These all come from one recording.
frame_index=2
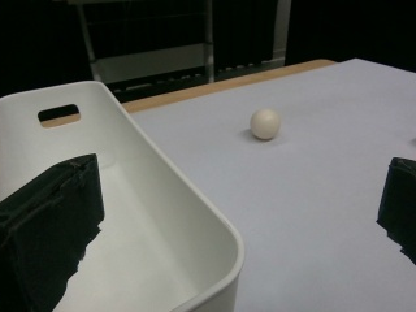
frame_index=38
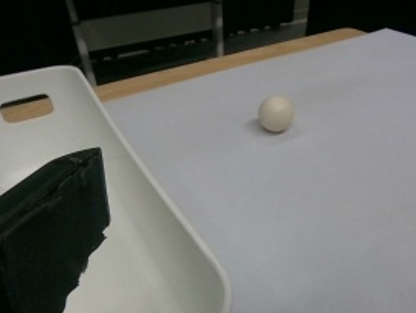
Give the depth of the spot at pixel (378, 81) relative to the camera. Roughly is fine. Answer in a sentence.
The spot at pixel (378, 81) has a depth from the camera of 47cm.

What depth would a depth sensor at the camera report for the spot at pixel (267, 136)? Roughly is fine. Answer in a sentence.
Along the camera's viewing axis, the spot at pixel (267, 136) is 37cm out.

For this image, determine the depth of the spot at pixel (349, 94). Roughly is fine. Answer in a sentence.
In camera coordinates, the spot at pixel (349, 94) has a depth of 44cm.

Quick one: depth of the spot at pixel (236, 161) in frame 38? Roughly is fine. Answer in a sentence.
The distance from the camera to the spot at pixel (236, 161) in frame 38 is 33cm.

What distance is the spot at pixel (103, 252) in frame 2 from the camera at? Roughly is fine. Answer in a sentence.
The spot at pixel (103, 252) in frame 2 has a depth from the camera of 23cm.

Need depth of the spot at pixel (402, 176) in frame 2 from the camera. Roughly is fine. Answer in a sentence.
Along the camera's viewing axis, the spot at pixel (402, 176) in frame 2 is 7cm out.

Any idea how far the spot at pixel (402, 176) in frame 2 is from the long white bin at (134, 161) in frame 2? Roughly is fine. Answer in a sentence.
The straight-line distance between the spot at pixel (402, 176) in frame 2 and the long white bin at (134, 161) in frame 2 is 21cm.

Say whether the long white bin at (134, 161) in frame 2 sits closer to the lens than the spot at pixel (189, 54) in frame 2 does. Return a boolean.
true

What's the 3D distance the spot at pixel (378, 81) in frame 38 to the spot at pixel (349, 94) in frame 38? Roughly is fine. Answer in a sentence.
Going straight from the spot at pixel (378, 81) in frame 38 to the spot at pixel (349, 94) in frame 38 covers 7cm.

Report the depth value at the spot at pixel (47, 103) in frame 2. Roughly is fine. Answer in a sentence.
As far as I can tell, the spot at pixel (47, 103) in frame 2 is 29cm from the camera.

